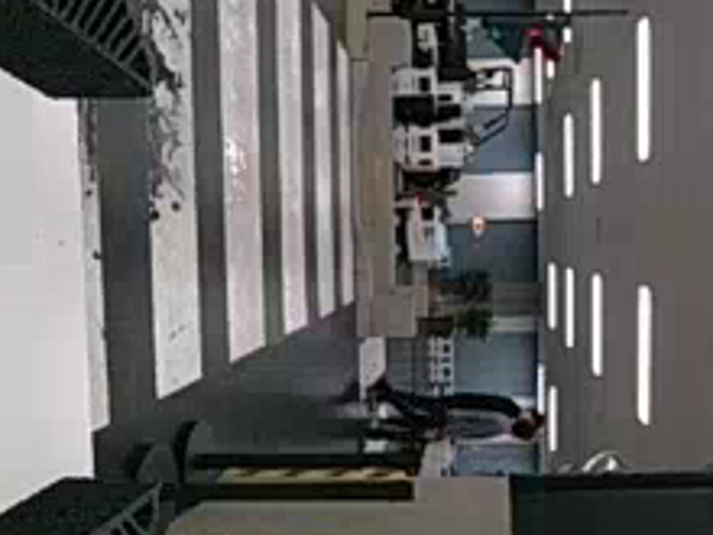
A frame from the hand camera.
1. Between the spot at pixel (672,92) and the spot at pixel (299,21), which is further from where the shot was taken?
The spot at pixel (672,92).
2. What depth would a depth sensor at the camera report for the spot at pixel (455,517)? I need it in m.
2.57 m.
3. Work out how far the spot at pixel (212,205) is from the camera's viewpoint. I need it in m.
3.06 m.
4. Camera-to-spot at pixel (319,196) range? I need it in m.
5.15 m.
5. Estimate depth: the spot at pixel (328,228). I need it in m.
5.40 m.
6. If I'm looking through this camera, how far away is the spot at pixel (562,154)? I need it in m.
11.09 m.
